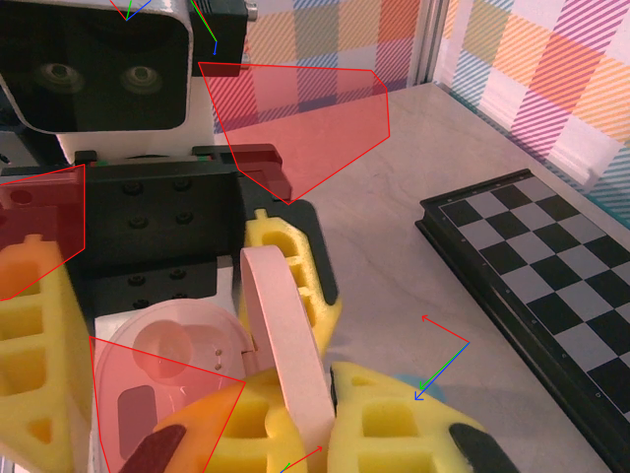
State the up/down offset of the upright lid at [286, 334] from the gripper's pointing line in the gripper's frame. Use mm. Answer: up: 25 mm
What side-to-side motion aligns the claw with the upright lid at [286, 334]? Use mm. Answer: left: 6 mm
